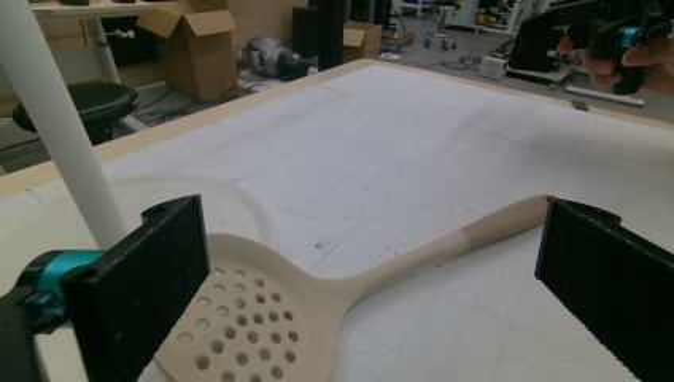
Do you have the spoon in sight?
Yes
Work out how far the point at <232, 153> is from the camera's viewpoint. No need to be exact. Write numbers in words.
Thirty-eight centimetres
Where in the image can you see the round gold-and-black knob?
No round gold-and-black knob in view
